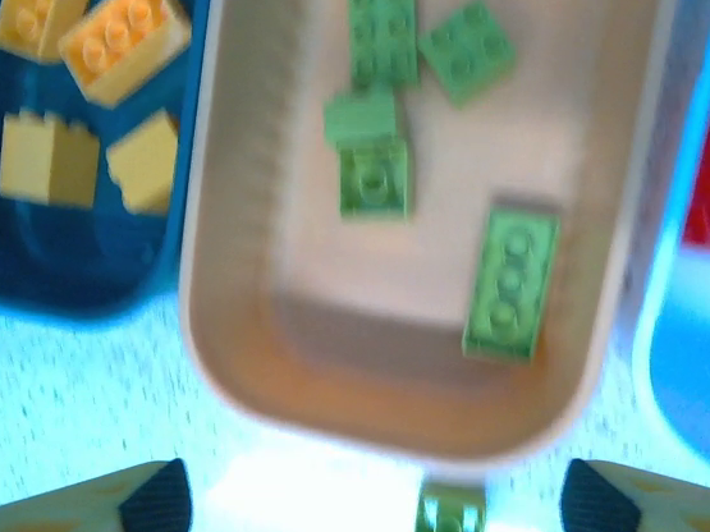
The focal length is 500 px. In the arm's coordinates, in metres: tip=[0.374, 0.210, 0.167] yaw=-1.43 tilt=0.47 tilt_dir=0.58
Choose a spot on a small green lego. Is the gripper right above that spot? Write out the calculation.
Small green lego: pixel (383, 13)
Spot straight below the gripper: (442, 359)
Error right in the image ≈ -0.025 m
Error up in the image ≈ 0.164 m
Image right, in the arm's axes = (cos(yaw), sin(yaw)) = (cos(-1.43), sin(-1.43)) = (0.140, -0.990)
Image up, in the arm's axes = (-sin(yaw), cos(yaw)) = (0.990, 0.140)
Move = error right × image right + error up × image up = -0.025 × (0.140, -0.990) + 0.164 × (0.990, 0.140) = (0.159, 0.048) m
Target = tip + move = (0.374, 0.210) + (0.159, 0.048) = (0.533, 0.258) m
Length of the move = √(0.159² + 0.048²) = 0.166 m
Lined up (within 0.02 m)? 0.166 ≥ 0.02, so no
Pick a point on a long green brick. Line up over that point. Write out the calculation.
Long green brick: pixel (365, 117)
Spot straight below the gripper: (442, 359)
Error right in the image ≈ -0.029 m
Error up in the image ≈ 0.109 m
Image right, in the arm's axes = (cos(yaw), sin(yaw)) = (cos(-1.43), sin(-1.43)) = (0.140, -0.990)
Image up, in the arm's axes = (-sin(yaw), cos(yaw)) = (0.990, 0.140)
Move = error right × image right + error up × image up = -0.029 × (0.140, -0.990) + 0.109 × (0.990, 0.140) = (0.104, 0.044) m
Target = tip + move = (0.374, 0.210) + (0.104, 0.044) = (0.478, 0.254) m
Length of the move = √(0.104² + 0.044²) = 0.113 m
Lined up before moving (within 0.02 m)? 0.113 ≥ 0.02, so no
